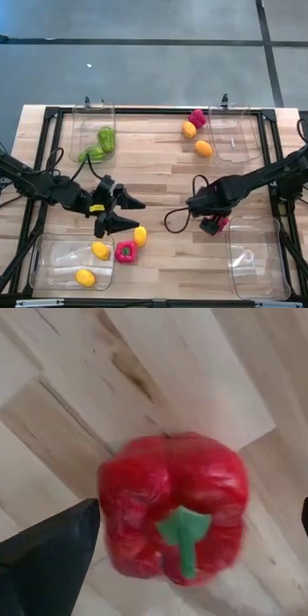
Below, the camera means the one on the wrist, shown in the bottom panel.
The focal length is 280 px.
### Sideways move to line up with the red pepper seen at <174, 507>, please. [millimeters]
Left by 13 mm.

